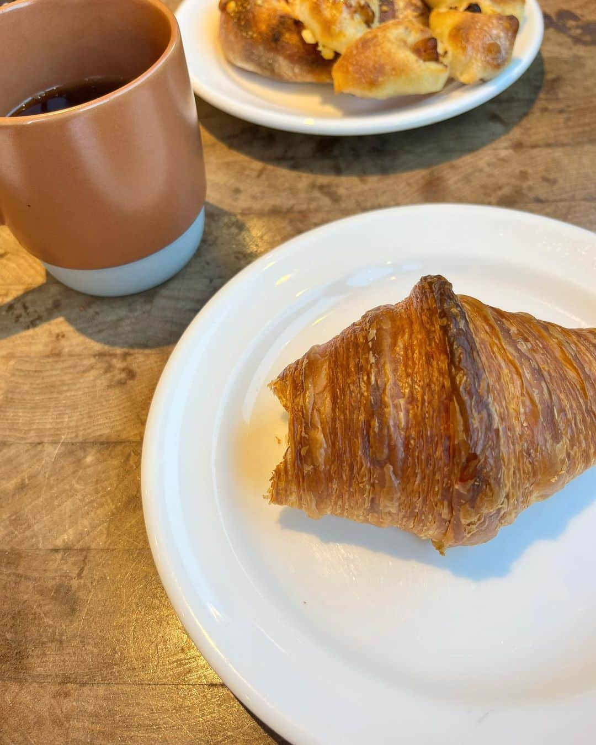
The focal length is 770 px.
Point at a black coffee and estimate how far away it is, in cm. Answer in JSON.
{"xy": [67, 95], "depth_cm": 35.8}
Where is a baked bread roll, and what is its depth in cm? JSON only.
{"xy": [395, 66], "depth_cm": 41.4}
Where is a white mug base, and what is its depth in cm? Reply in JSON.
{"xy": [135, 270], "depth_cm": 36.7}
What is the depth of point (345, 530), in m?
0.307
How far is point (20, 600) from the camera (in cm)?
30.8
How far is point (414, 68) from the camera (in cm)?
41.4
